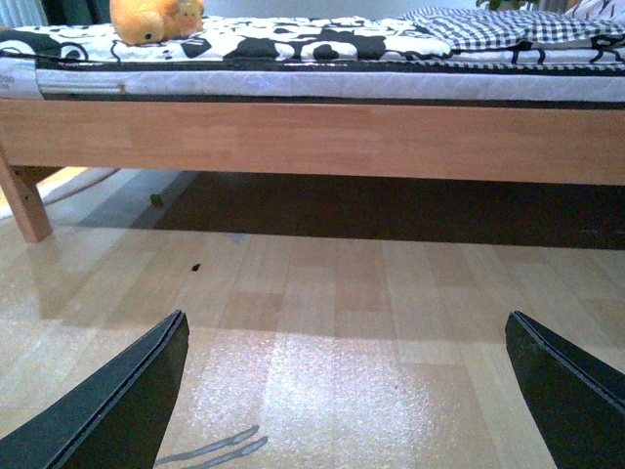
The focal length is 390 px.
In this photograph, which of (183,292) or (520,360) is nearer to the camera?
(520,360)

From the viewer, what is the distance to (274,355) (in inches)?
30.82

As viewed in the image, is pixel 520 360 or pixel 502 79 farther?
pixel 502 79

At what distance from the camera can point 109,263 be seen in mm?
1043

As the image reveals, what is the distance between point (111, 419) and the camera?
0.069 m

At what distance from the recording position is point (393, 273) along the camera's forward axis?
1.012m

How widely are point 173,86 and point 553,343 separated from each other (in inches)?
37.63

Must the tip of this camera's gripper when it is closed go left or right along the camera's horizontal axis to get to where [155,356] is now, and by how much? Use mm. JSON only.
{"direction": "left", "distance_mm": 41}

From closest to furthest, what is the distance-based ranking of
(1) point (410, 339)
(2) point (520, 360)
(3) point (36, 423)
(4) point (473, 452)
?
(3) point (36, 423)
(2) point (520, 360)
(4) point (473, 452)
(1) point (410, 339)

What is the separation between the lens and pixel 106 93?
907 mm

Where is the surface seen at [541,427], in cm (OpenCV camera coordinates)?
(5.3, 4.4, 8.9)

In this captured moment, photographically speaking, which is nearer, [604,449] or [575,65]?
[604,449]

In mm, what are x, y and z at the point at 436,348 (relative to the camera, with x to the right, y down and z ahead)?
(254, 225, 796)

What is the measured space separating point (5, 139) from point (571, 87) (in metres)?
1.330

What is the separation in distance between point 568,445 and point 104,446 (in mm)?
90

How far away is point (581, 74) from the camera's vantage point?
0.835m

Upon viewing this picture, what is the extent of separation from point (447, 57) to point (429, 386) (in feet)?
2.271

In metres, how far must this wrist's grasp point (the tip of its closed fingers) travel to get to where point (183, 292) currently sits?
0.910

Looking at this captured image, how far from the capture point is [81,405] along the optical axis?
6.8 cm

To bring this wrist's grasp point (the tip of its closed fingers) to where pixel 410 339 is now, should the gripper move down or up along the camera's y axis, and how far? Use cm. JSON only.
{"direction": "down", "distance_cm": 19.0}

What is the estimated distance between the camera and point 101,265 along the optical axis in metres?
1.034

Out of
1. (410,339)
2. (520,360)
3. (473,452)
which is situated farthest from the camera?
(410,339)

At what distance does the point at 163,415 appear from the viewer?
87mm

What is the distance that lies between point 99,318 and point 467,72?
38.65 inches

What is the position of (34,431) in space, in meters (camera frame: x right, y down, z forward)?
(-0.045, 0.031, 0.062)

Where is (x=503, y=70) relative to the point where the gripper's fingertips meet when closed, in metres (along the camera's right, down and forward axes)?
(0.413, -0.393, 0.749)

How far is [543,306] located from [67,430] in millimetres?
1029
